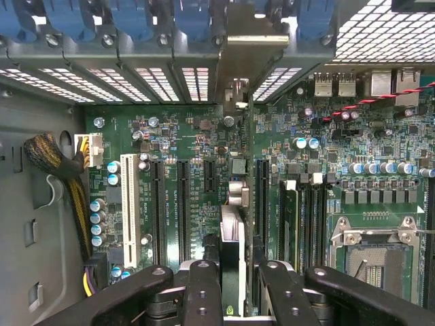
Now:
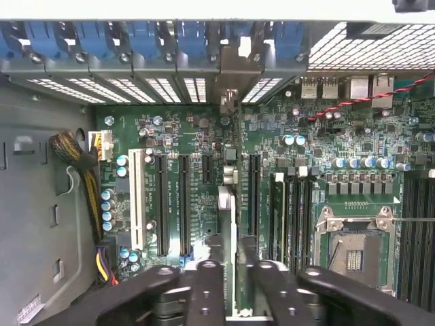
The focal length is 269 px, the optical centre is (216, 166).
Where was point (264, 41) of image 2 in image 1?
[282, 20]
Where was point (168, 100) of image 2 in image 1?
[165, 99]
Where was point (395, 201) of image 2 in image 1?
[419, 210]
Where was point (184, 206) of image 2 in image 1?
[183, 218]
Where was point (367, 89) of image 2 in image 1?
[390, 85]
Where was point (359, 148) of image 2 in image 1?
[379, 152]
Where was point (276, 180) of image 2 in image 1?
[288, 188]
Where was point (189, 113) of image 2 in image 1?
[188, 114]
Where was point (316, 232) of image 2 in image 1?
[331, 246]
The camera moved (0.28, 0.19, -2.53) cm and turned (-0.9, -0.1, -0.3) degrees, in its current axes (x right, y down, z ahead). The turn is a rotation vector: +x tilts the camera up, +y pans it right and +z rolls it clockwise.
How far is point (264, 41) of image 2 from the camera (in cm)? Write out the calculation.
In image 1: (282, 20)
Lens distortion: small
Corrected for the turn = (282, 20) rotated by (0.9, 0.1, 0.3) degrees = (284, 15)
Disparity in y = 15 − 41 = -26 px
Pixels from centre = 15 − 166 = -151 px
Depth = (focal length × move down − pixels from centre × move ahead) ÷ disparity = (269 × 0.19 − (-151) × (-2.53)) ÷ (-26) = (51.11 − 382.03) ÷ (-26) = -330.92 ÷ (-26) = 12.7 cm
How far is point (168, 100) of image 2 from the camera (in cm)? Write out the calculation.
In image 1: (165, 99)
Lens distortion: small
Corrected for the turn = (165, 99) rotated by (0.9, 0.1, 0.3) degrees = (166, 94)
Disparity in y = 94 − 100 = -6 px, too small to triangulate
Depth ≈ 21.1 cm
